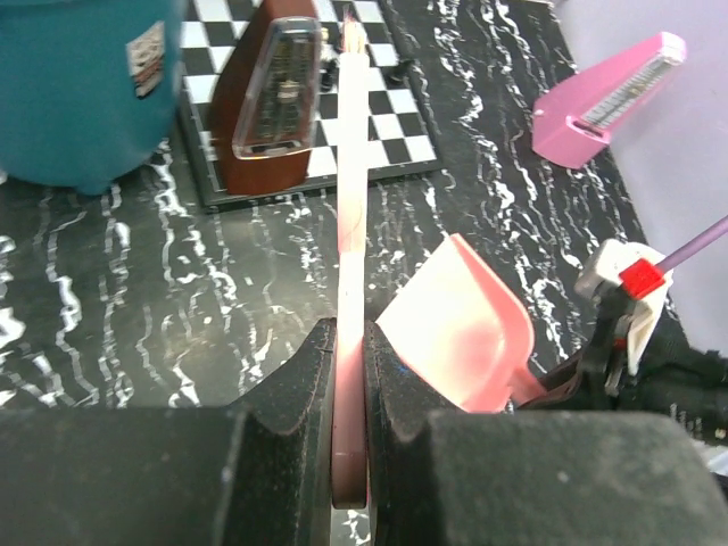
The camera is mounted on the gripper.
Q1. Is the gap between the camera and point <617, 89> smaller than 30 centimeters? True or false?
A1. False

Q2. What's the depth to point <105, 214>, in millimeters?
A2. 447 millimeters

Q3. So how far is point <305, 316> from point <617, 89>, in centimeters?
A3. 50.6 centimeters

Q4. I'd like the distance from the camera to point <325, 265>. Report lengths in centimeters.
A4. 51.5 centimeters

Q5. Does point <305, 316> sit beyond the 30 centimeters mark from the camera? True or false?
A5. True

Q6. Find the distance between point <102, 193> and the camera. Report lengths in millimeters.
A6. 450 millimeters

